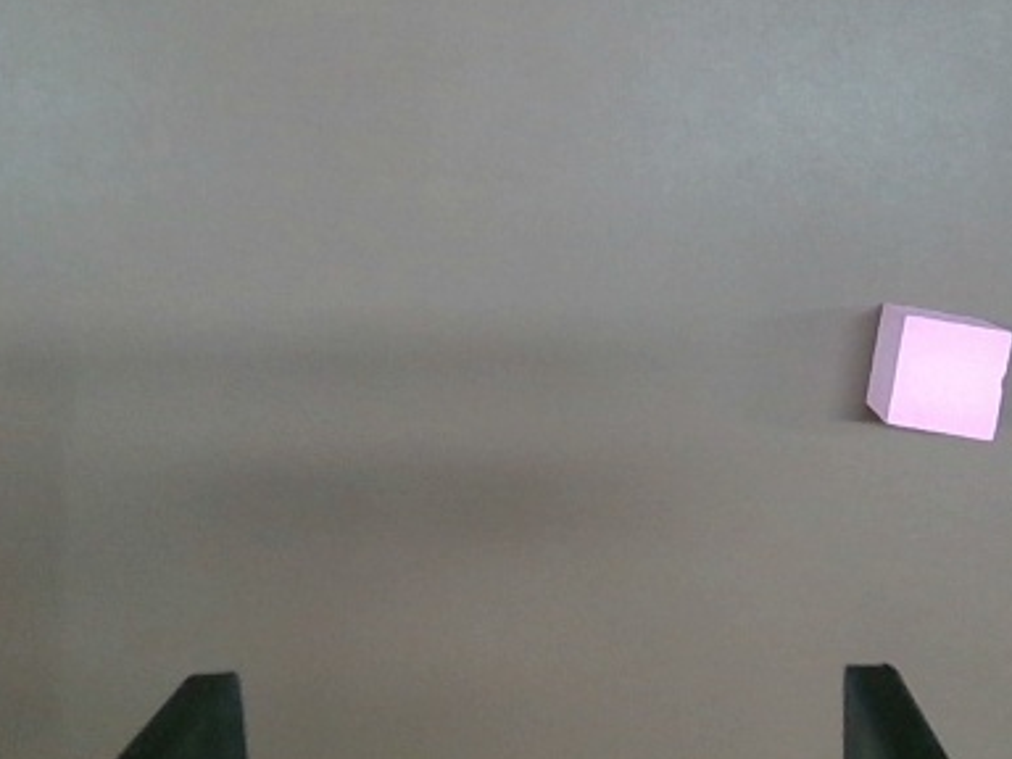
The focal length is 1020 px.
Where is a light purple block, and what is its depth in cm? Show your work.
Position in the image: (939, 365)
Edge pixels: (872, 361), (1000, 383)
Apparent span = √((1000 - 872)² + (383 - 361)²) = 130 px
True span ≈ 7.1 cm
Distance from the camera = focal length · true span / apparent span = 1020 · 7.1 / 130 = 55.7 cm
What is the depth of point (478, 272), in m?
0.623
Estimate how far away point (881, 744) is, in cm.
13.1
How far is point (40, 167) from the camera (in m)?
0.624
